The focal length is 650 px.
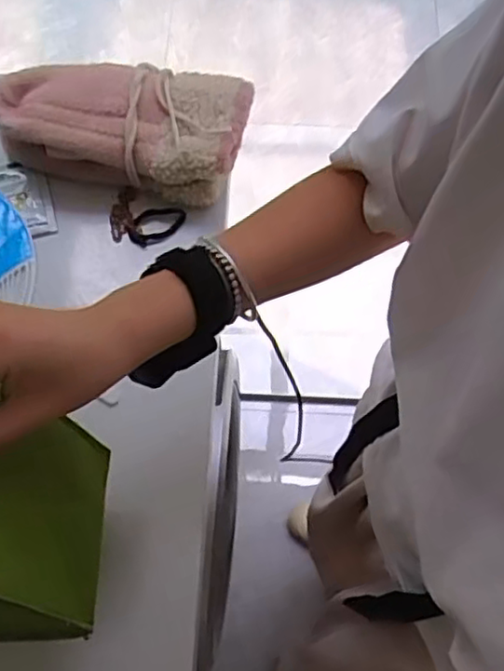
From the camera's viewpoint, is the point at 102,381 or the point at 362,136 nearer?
the point at 102,381

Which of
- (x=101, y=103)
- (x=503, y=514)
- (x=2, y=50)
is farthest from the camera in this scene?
(x=2, y=50)

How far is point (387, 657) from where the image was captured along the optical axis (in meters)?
0.626

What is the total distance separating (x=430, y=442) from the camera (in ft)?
1.390

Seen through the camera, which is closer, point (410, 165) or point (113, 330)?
point (113, 330)

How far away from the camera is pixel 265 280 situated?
1.345 ft

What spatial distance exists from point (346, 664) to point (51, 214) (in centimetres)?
55.7

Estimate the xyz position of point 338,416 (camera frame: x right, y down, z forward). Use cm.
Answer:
(19.5, 18.2, 146.1)

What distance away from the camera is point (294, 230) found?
410 mm

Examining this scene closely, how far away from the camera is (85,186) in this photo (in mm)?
644

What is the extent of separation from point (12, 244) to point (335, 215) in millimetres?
342

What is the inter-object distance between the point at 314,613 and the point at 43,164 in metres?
1.095

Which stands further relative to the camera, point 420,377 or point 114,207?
point 114,207

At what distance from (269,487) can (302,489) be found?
73mm

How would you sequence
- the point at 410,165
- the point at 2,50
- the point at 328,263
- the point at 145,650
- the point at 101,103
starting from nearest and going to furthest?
the point at 410,165
the point at 328,263
the point at 145,650
the point at 101,103
the point at 2,50

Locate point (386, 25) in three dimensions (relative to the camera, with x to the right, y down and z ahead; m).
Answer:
(0.414, -0.957, 2.064)

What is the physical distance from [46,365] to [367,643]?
0.539 m

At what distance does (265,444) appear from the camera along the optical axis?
56.94 inches

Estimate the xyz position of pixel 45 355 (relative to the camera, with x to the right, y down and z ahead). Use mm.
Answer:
(-99, 10, 311)

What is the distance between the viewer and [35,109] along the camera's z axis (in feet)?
1.937

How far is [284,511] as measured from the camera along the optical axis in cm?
140.0

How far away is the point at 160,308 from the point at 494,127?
191 millimetres

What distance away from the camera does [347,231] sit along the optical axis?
1.379 feet
